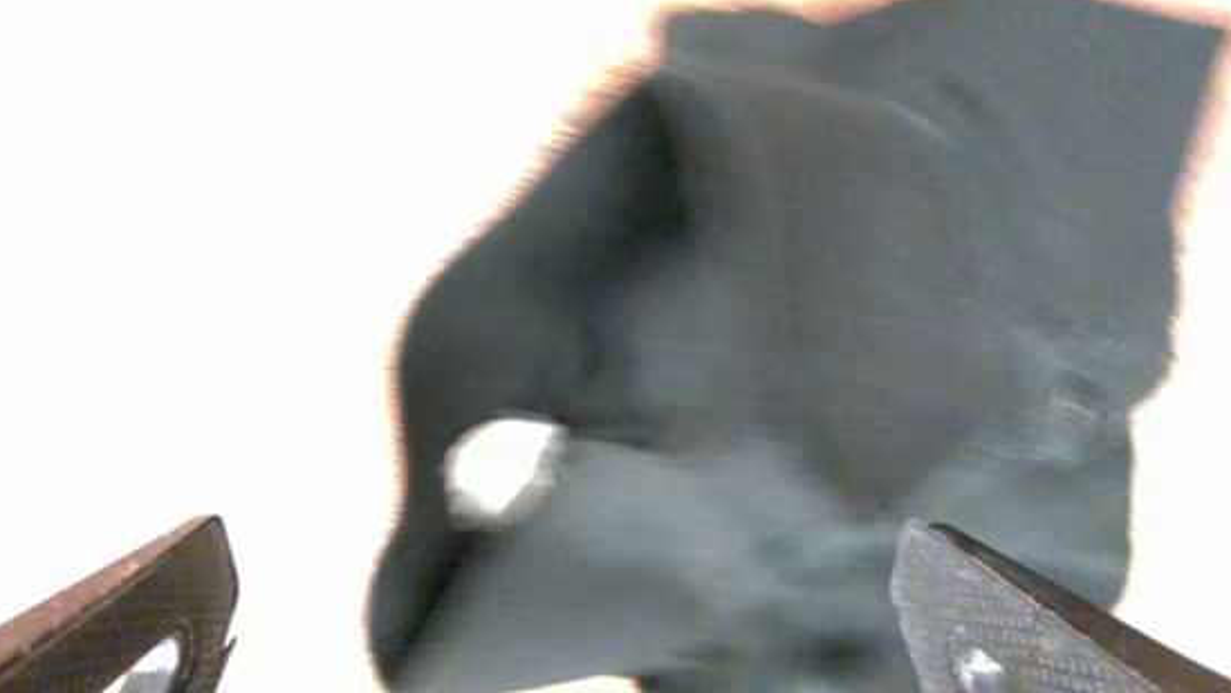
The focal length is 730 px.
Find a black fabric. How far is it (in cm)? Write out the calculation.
Location: (819, 288)
Opposite edges: (421, 300), (1149, 388)
Apparent size = sqrt((1149 - 421)**2 + (388 - 300)**2) = 733 px
True size ~ 21.7 cm
Distance from the camera = focal length * true size / apparent size = 730 * 21.7 / 733 = 21.6 cm
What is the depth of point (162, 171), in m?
0.265
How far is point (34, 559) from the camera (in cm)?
28.9
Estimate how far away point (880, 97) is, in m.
0.211
